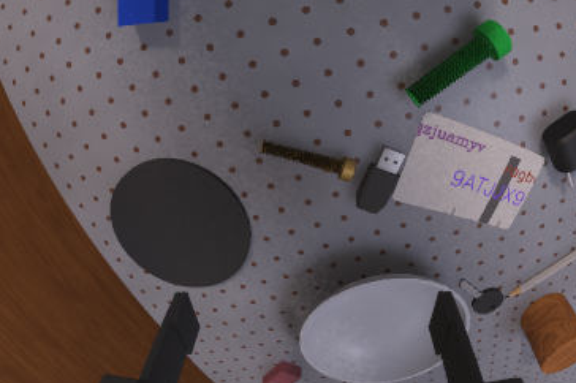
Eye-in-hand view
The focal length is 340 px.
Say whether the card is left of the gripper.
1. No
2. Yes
1
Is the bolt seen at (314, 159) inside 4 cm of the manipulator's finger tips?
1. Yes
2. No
2
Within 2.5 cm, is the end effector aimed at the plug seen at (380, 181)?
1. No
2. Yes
1
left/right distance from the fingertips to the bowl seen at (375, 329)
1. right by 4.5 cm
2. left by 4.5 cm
1
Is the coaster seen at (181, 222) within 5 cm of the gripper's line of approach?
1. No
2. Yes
1
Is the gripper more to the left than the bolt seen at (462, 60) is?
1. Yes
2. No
1
